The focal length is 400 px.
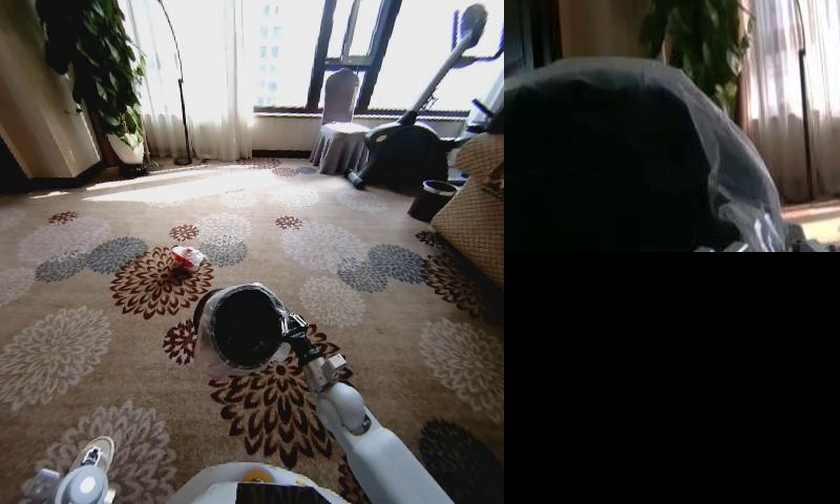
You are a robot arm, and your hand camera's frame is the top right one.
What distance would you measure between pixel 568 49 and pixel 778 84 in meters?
1.50

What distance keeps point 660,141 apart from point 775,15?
2914mm

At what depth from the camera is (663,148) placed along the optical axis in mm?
219

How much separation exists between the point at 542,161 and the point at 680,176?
2.86 inches

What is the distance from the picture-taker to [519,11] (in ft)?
9.52

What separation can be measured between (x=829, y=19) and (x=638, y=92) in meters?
2.77

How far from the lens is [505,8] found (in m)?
3.07

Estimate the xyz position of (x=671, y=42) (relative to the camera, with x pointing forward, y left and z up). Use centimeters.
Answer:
(270.3, -0.4, 42.6)

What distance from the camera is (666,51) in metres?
2.79

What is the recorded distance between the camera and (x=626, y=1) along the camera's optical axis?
2739 mm

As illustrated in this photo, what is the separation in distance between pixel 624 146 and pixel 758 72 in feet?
9.61

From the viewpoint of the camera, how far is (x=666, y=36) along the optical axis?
2.68 m

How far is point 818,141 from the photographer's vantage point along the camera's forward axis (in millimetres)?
2734

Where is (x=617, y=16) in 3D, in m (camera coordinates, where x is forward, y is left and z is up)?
(2.674, 0.344, 0.540)

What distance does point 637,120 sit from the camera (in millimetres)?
220

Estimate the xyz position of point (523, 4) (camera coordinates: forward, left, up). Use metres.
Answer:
(2.847, 0.979, 0.619)

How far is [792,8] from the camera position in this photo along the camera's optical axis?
2.86 metres
